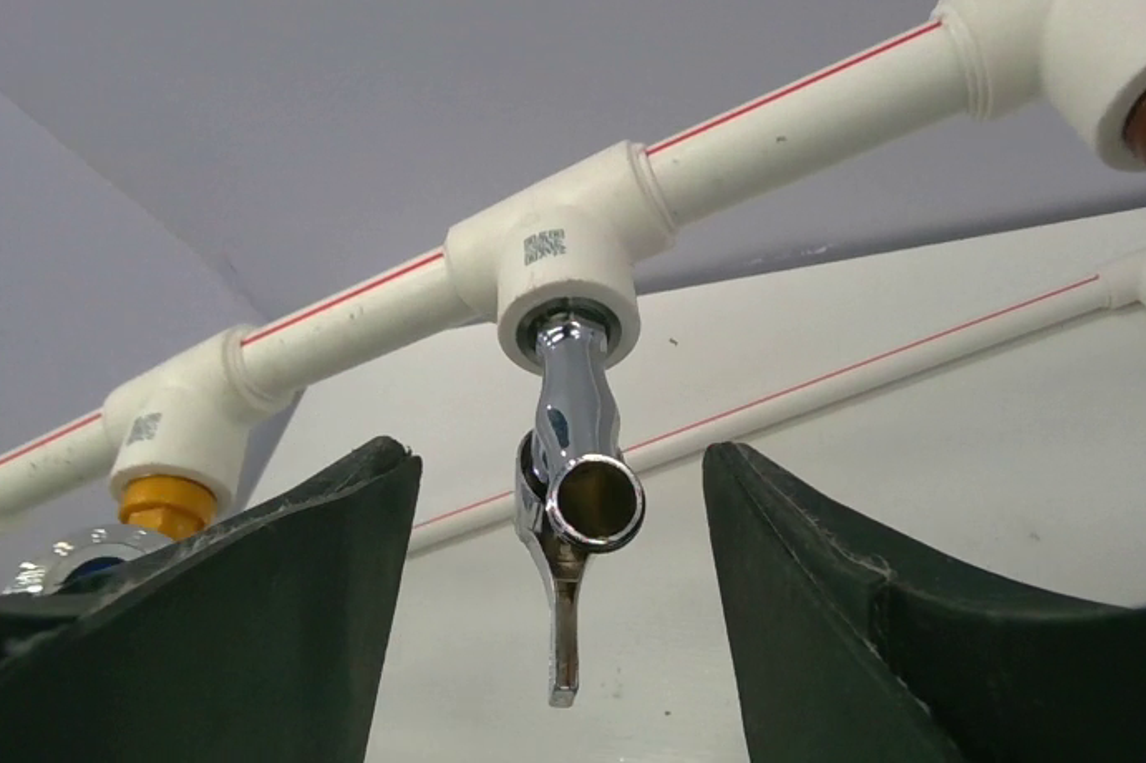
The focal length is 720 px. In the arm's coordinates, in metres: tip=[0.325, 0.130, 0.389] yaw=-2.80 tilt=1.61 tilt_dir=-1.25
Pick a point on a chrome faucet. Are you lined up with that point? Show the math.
Chrome faucet: at (571, 402)
Where the gripper would land, going straight down: (572, 464)
Gap right in the image: about 0.000 m
Gap up in the image: about 0.018 m
Image right, in the arm's axes = (cos(yaw), sin(yaw)) = (cos(-2.80), sin(-2.80)) = (-0.942, -0.335)
Image up, in the arm's axes = (-sin(yaw), cos(yaw)) = (0.335, -0.942)
Move = gap right * image right + gap up * image up = 0.000 * (-0.942, -0.335) + 0.018 * (0.335, -0.942) = (0.006, -0.017) m
New position = tip + move = (0.325, 0.130) + (0.006, -0.017) = (0.331, 0.113) m
Length of the move = sqrt(0.006^2 + (-0.017)^2) = 0.018 m
Lined up (within 0.02 m)? 0.018 < 0.02, so yes
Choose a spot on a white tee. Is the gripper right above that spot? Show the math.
White tee: at (569, 274)
Where the gripper would land, going straight down: (572, 464)
Gap right in the image: about 0.005 m
Gap up in the image: about 0.048 m
Image right, in the arm's axes = (cos(yaw), sin(yaw)) = (cos(-2.80), sin(-2.80)) = (-0.942, -0.335)
Image up, in the arm's axes = (-sin(yaw), cos(yaw)) = (0.335, -0.942)
Move = gap right * image right + gap up * image up = 0.005 * (-0.942, -0.335) + 0.048 * (0.335, -0.942) = (0.011, -0.047) m
New position = tip + move = (0.325, 0.130) + (0.011, -0.047) = (0.336, 0.083) m
Length of the move = sqrt(0.011^2 + (-0.047)^2) = 0.048 m
Lined up (within 0.02 m)? 0.048 >= 0.02, so no
